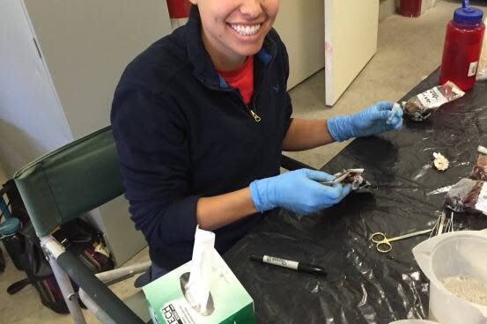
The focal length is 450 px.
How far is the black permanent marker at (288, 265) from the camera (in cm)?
72.4
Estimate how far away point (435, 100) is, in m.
1.122
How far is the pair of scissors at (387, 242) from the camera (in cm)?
77.3
